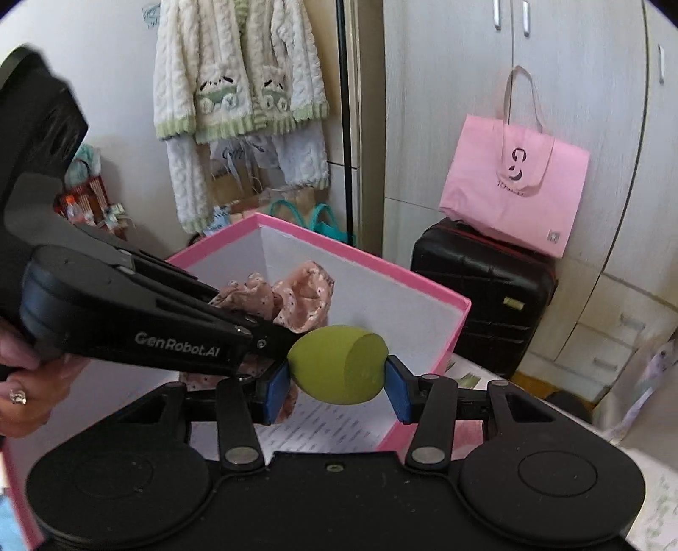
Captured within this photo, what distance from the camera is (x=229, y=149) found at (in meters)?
1.319

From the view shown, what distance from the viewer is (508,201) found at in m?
0.598

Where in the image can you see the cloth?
(297,297)

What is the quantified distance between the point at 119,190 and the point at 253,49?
0.886 metres

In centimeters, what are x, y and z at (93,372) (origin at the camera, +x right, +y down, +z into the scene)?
(-19.2, 6.2, 19.3)

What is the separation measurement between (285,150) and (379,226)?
0.457 meters

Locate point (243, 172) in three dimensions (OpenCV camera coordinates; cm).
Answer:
(-44.5, -59.8, 142.6)

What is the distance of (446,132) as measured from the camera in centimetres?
72.0

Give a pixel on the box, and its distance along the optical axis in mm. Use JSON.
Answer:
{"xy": [367, 259], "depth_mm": 225}

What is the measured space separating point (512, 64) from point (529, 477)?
0.828 meters

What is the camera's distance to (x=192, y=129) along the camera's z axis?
73.1 centimetres

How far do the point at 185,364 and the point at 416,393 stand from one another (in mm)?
74

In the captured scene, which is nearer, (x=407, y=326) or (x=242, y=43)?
(x=407, y=326)

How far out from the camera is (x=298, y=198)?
3.623 feet

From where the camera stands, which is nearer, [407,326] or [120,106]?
[407,326]

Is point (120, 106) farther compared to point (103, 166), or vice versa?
point (103, 166)

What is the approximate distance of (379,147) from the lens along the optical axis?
1.055m

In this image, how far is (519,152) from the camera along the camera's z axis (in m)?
0.561

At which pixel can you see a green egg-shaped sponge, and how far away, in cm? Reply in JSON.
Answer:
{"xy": [337, 365], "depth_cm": 11.7}

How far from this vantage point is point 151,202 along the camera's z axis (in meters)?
1.288
